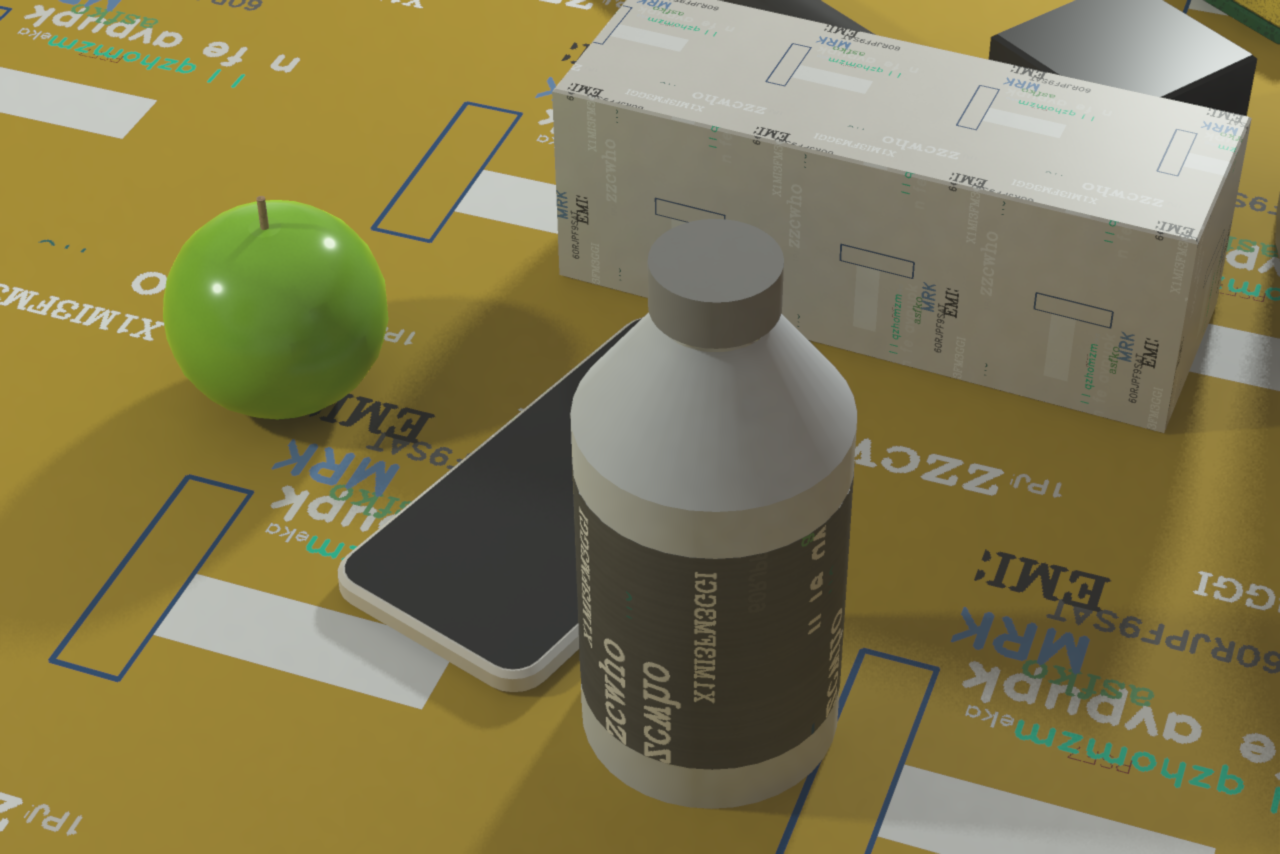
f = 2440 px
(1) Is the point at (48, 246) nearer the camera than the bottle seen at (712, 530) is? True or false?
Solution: False.
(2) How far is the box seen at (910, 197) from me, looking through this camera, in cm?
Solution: Approximately 69.5 centimeters.
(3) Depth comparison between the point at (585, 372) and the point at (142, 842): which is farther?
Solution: The point at (585, 372).
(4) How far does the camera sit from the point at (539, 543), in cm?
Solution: Approximately 66.9 centimeters.
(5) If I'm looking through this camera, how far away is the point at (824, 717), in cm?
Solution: Approximately 61.0 centimeters.
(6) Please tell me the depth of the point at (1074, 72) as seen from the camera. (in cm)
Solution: Approximately 75.0 centimeters.
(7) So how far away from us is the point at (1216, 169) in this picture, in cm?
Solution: Approximately 69.0 centimeters.
